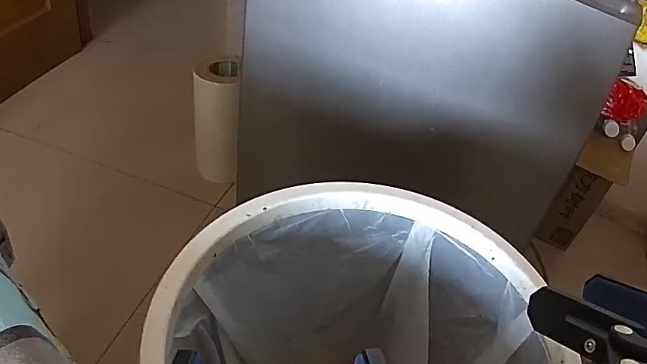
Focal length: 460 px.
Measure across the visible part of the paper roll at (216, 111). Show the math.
True span ~ 26.4 cm
Endpoints: (216, 60), (216, 183)
Span in pixels = 183 - 60 = 123 px
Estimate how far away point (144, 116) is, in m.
1.168
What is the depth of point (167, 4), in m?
1.795
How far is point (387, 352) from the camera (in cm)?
36.7
